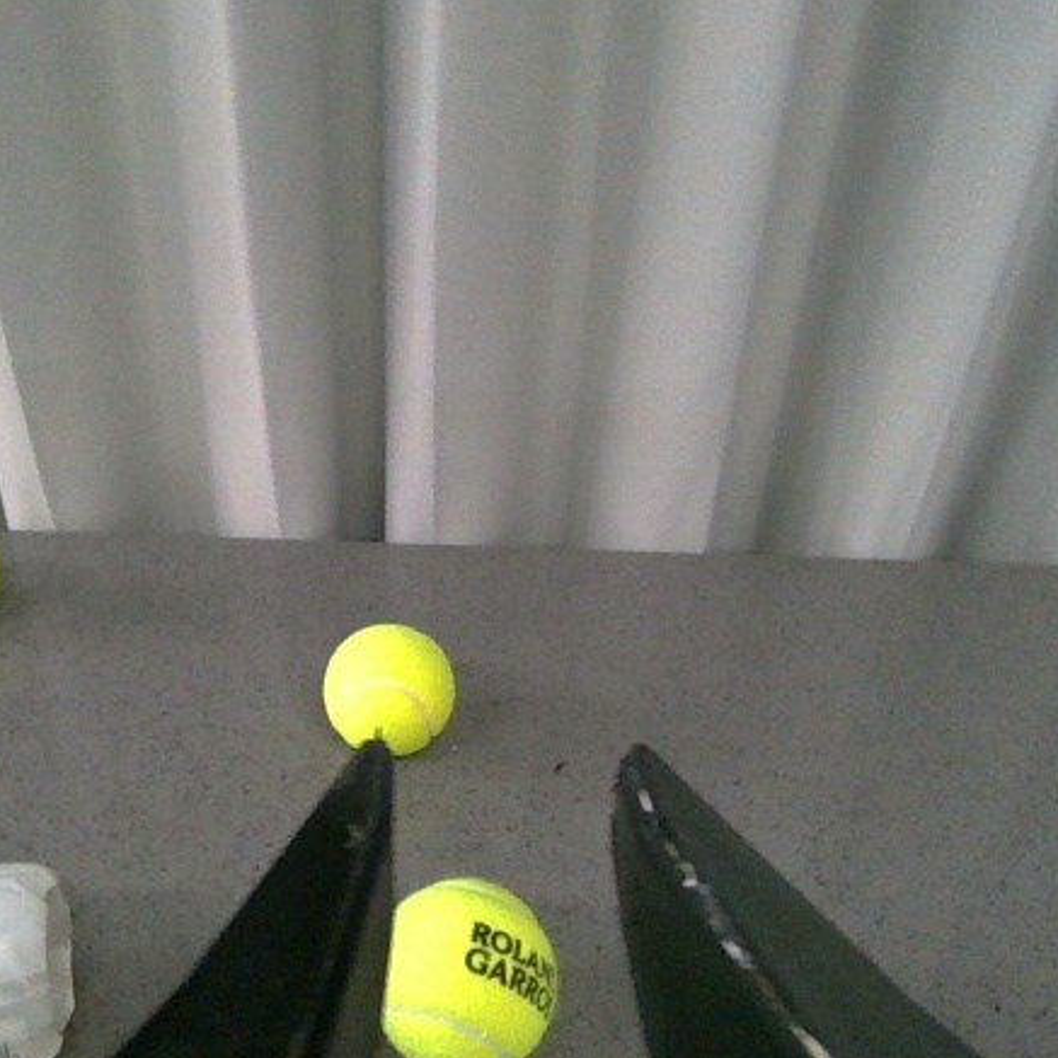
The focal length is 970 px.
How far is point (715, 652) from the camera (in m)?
0.593
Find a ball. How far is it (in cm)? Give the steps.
Position in the image: (391, 691)
Opposite edges: (323, 690), (453, 690)
Span in pixels = 453 − 323 = 130 px
Real span ≈ 6.6 cm
Distance = focal length × real span / span in pixels = 970 × 6.6 / 130 = 49.2 cm
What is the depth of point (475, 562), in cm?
68.3
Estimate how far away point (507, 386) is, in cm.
65.5
